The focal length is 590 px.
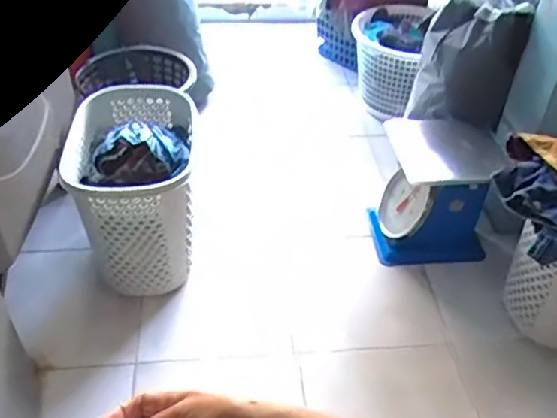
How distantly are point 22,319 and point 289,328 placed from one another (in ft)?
2.19

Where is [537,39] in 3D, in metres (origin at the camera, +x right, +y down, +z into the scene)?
(0.683, -0.447, 1.546)

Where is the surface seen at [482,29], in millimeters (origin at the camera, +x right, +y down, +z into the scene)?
(540, -473, 1548)

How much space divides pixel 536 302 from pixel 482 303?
0.15 m

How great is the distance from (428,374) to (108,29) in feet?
5.11

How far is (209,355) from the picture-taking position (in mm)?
1556

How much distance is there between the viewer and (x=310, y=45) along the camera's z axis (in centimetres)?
240.2

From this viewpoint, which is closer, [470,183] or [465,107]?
[470,183]

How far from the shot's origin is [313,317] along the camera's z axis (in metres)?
1.58

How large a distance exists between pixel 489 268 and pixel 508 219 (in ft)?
0.60

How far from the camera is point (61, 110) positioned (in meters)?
1.47

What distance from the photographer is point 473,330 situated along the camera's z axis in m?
1.52

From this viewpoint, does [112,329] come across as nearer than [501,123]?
Yes

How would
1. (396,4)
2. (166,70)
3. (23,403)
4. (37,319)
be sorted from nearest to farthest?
(23,403) < (37,319) < (166,70) < (396,4)

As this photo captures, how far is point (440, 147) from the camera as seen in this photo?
1.60 meters

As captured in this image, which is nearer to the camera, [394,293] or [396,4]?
[394,293]

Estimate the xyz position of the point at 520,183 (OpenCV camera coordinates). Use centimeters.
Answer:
(51.6, -5.4, 125.0)

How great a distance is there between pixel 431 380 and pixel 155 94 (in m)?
0.97

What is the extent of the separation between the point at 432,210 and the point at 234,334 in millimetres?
631

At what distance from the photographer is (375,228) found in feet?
5.66

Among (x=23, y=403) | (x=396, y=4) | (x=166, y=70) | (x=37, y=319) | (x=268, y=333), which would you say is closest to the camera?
(x=23, y=403)

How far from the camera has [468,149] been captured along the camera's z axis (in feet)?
5.05

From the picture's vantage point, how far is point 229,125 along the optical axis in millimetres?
2468
